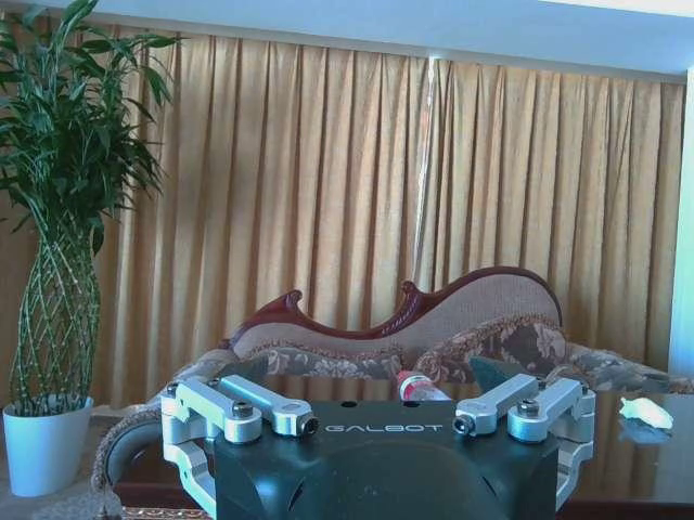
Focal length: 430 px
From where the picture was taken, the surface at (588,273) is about 280 centimetres away.
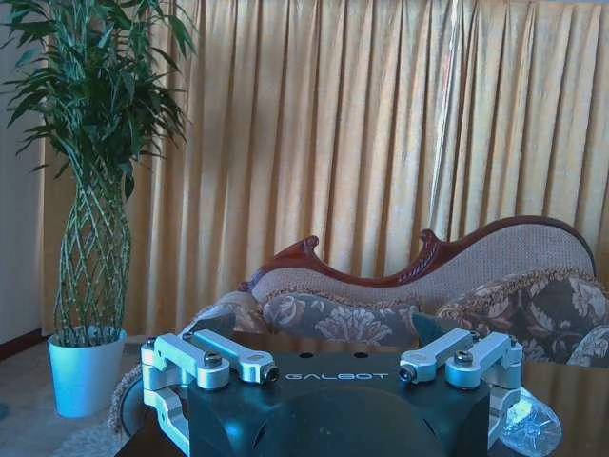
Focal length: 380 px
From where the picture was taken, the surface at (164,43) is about 235 centimetres away.
